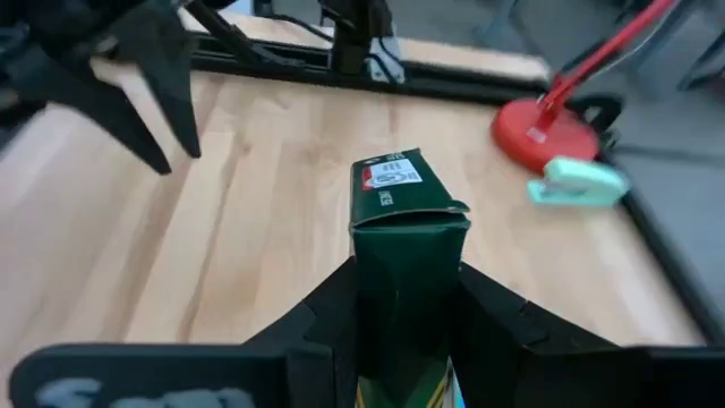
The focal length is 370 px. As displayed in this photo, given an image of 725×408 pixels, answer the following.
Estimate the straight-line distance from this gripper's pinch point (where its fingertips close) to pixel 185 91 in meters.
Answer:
0.180

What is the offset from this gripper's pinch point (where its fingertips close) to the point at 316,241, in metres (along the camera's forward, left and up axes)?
(0.260, 0.058, -0.017)

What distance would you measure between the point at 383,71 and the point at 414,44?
0.475 ft

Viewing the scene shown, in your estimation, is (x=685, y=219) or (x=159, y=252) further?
(x=685, y=219)

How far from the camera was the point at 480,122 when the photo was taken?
0.545 meters

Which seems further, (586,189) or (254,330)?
(586,189)

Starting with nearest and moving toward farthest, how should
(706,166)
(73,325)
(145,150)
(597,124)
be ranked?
(145,150) → (73,325) → (597,124) → (706,166)

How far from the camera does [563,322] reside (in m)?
0.066

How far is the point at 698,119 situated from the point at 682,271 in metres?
2.851

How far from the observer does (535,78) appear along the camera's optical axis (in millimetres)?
630

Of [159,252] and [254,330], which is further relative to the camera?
[159,252]

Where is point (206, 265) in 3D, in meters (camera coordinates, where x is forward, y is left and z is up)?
(0.334, 0.144, -0.054)

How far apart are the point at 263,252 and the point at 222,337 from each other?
0.281 feet

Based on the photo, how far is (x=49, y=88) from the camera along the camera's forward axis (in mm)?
191

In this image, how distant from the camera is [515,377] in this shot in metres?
0.061

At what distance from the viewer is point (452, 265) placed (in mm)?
83

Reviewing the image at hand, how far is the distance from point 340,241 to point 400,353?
0.289 meters

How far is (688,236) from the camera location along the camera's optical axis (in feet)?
5.634

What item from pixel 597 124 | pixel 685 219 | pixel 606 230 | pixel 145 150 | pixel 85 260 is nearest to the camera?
pixel 145 150

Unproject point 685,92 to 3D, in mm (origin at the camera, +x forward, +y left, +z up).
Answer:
(2666, -2362, 836)

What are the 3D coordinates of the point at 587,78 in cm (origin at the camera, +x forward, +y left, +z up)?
(47.9, -29.4, 16.8)

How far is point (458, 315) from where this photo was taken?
0.283 feet

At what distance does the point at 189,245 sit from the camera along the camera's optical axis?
0.345 meters

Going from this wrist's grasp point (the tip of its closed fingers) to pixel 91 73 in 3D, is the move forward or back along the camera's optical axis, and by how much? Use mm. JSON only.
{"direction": "forward", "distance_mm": 92}

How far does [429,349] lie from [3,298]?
14.30 inches

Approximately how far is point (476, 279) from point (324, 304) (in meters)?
0.037

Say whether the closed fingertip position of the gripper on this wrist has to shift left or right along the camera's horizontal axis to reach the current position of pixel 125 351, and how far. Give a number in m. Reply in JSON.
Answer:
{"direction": "left", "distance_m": 0.034}
